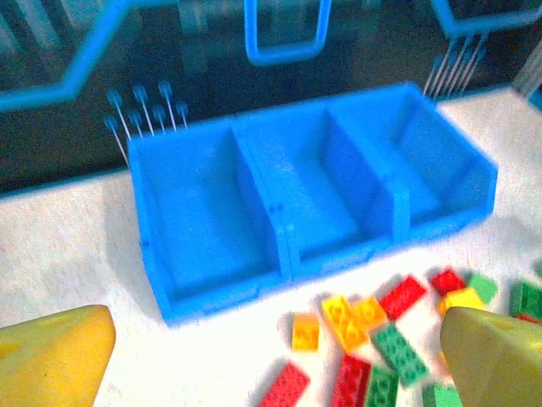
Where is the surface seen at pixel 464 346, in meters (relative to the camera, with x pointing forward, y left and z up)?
(0.082, -0.049, -0.036)

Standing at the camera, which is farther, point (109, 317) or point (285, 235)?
point (285, 235)

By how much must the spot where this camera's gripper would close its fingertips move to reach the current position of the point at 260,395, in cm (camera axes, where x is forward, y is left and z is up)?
(27.1, 1.3, -18.0)

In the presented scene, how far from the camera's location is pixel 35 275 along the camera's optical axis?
438mm

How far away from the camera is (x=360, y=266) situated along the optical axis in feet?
1.522

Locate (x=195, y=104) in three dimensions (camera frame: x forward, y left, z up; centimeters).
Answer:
(53.2, 12.2, 15.9)

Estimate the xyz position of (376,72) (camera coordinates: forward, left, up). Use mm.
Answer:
(611, -197, 243)

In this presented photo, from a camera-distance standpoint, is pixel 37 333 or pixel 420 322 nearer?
pixel 37 333

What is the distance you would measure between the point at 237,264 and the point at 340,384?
0.194 meters

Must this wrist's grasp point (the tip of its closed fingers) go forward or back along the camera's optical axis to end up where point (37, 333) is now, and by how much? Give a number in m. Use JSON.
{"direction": "back", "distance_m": 0.020}

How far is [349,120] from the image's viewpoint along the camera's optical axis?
1.594 ft

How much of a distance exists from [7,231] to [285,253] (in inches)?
16.45

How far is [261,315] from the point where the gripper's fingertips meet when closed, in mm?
343

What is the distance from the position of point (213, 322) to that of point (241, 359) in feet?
0.184

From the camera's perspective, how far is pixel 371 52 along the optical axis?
574 mm

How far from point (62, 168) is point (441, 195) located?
2.035ft

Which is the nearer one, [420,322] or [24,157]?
[420,322]

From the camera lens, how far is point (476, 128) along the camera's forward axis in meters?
0.657

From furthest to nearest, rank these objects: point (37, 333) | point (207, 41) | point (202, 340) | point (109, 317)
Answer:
1. point (207, 41)
2. point (202, 340)
3. point (109, 317)
4. point (37, 333)

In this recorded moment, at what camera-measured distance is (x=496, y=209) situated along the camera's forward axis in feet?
1.753

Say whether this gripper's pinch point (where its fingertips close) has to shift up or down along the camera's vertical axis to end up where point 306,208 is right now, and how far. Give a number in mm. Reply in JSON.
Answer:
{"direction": "up", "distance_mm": 26}

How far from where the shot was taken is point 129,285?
0.436 m

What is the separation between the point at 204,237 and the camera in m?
0.481

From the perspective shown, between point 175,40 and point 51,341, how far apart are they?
1.507 ft

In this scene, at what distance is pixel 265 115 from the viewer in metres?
0.484

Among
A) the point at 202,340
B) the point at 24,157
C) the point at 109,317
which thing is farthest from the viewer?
the point at 24,157

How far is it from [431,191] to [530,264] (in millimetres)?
172
